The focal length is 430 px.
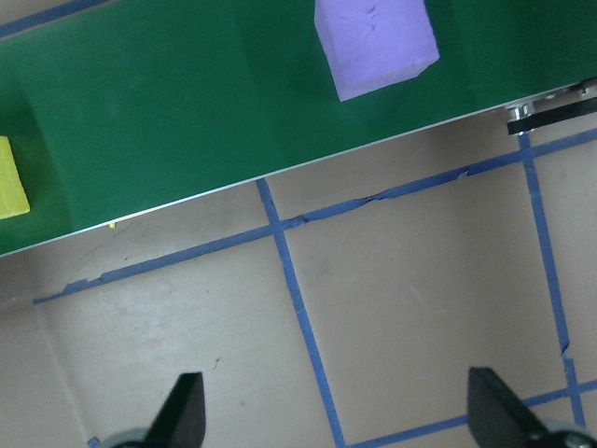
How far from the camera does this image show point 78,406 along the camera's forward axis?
1.461 feet

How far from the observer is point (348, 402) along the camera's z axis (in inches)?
17.39

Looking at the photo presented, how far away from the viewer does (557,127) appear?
397mm

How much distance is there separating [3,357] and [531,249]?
53.8cm

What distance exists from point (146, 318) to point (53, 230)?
132 millimetres

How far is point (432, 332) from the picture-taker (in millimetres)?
429

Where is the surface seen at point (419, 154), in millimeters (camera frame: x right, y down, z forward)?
(109, -64, 401)

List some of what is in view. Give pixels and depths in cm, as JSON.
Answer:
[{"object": "purple block", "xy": [377, 42], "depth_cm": 28.4}]

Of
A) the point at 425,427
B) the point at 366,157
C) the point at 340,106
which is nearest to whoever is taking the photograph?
the point at 340,106

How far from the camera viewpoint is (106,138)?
0.33 metres

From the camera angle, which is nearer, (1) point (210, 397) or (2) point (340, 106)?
(2) point (340, 106)

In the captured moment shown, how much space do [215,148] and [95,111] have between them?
3.78 inches

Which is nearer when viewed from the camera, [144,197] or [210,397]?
[144,197]

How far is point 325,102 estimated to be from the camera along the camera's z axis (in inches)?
12.75

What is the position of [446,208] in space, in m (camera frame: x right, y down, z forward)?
(0.137, -0.014, 0.409)

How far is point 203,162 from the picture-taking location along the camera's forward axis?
332 mm

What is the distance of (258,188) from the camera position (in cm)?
40.7

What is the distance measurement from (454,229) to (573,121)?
0.473ft
